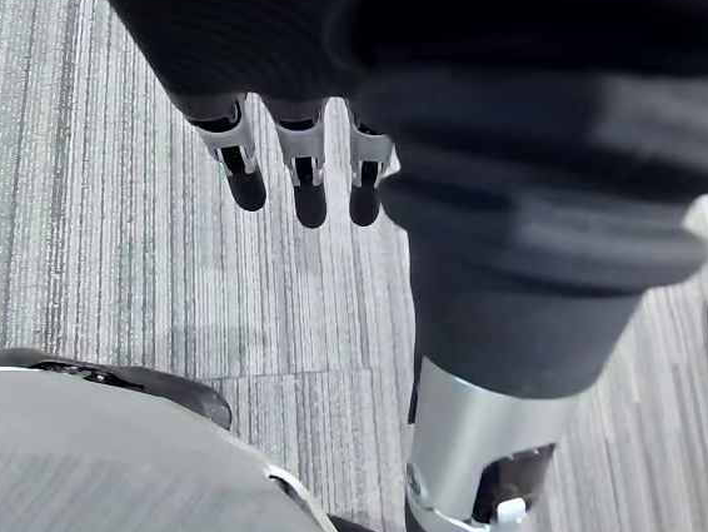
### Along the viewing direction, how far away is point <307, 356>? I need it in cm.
Roughly 57.0 cm.

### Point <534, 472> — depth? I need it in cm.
Close to 8.3 cm.

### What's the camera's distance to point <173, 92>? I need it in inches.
Close to 3.9 in.

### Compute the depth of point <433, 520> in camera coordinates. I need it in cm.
The camera is 8.9 cm from point <433, 520>.

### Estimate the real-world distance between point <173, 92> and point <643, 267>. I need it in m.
It comes to 0.107 m.

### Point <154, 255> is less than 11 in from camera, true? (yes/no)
No

